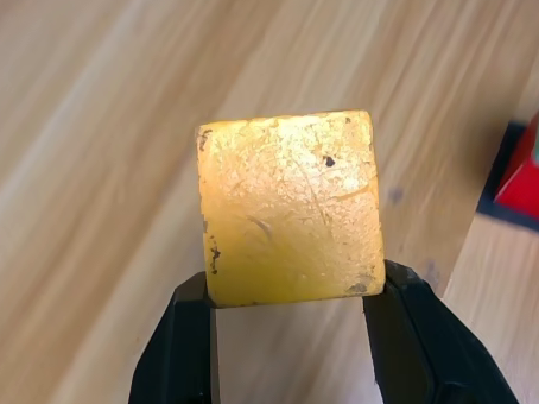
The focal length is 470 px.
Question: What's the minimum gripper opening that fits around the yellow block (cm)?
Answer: 3.6cm

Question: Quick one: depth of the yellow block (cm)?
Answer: 9.7cm

